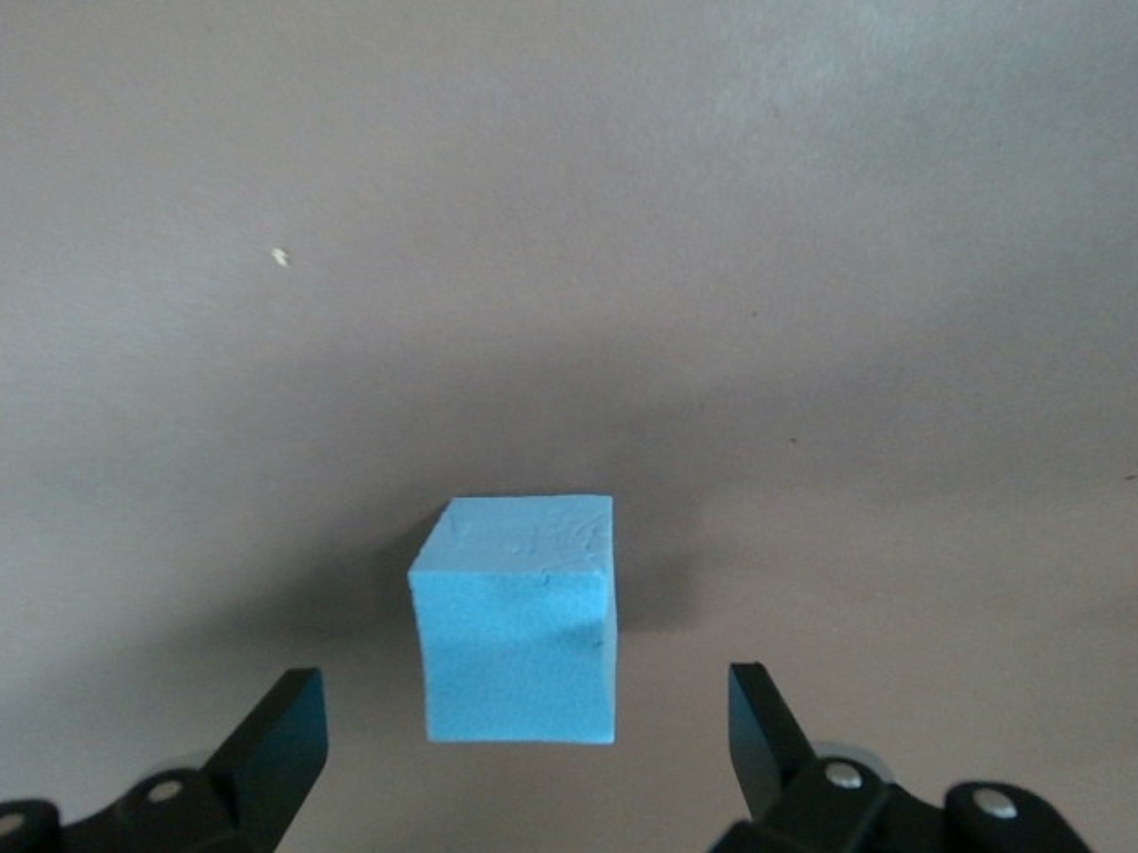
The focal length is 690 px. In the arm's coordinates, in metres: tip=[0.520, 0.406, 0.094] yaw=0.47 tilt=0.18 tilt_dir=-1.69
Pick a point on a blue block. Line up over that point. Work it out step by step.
Blue block: at (521, 622)
Spot straight below the gripper: (541, 625)
Error right in the image: about -0.005 m
Error up in the image: about 0.000 m
Image right, in the arm's axes = (cos(yaw), sin(yaw)) = (cos(0.47), sin(0.47)) = (0.892, 0.453)
Image up, in the arm's axes = (-sin(yaw), cos(yaw)) = (-0.453, 0.892)
Move = error right * image right + error up * image up = -0.005 * (0.892, 0.453) + 0.000 * (-0.453, 0.892) = (-0.004, -0.002) m
Target = tip + move = (0.520, 0.406) + (-0.004, -0.002) = (0.516, 0.404) m
Distance to move = sqrt((-0.004)^2 + (-0.002)^2) = 0.004 m
Lined up before the move (within 0.02 m)? 0.004 < 0.02, so yes
